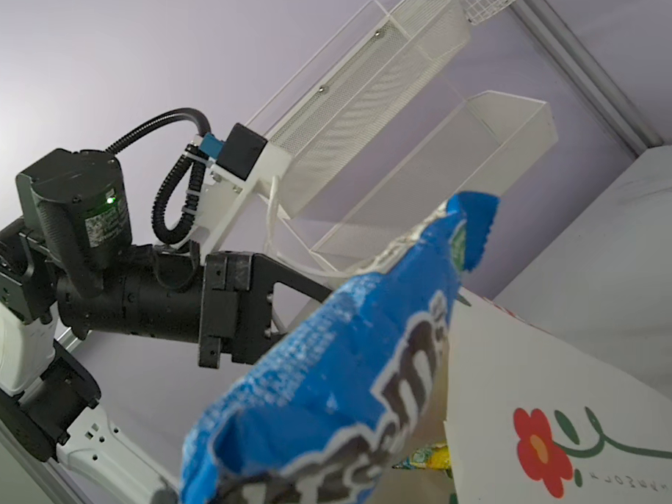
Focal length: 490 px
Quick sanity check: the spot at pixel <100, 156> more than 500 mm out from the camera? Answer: no
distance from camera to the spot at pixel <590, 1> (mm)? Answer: about 819 mm
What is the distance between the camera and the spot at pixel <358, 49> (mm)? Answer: about 783 mm
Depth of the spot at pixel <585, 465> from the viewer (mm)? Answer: about 310 mm
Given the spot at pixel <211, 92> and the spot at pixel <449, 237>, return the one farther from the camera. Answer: the spot at pixel <211, 92>
